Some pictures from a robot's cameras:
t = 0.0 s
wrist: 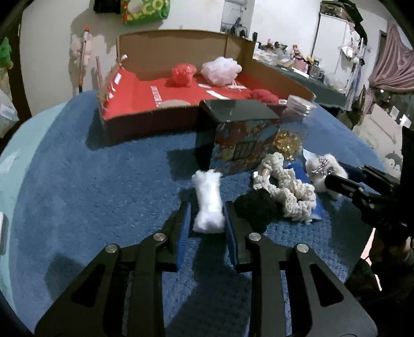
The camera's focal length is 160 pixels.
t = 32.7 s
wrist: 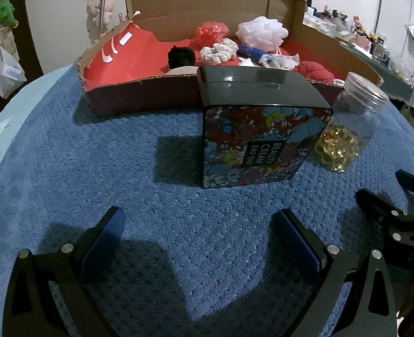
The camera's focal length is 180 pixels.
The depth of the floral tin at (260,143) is 3.5 in.
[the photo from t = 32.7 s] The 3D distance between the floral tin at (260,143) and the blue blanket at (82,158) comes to 5.3 in.
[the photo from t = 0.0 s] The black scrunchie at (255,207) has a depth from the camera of 4.3 in.
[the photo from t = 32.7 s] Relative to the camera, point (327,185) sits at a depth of 4.8 in.
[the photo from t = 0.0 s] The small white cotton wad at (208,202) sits 4.4 in from the camera.
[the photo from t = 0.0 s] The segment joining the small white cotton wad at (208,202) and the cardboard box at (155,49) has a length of 14.9 in.
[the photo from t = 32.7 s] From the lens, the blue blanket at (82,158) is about 4.9 in away.
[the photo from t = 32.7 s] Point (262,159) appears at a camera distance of 3.9 in.
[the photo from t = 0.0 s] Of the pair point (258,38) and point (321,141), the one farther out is point (258,38).
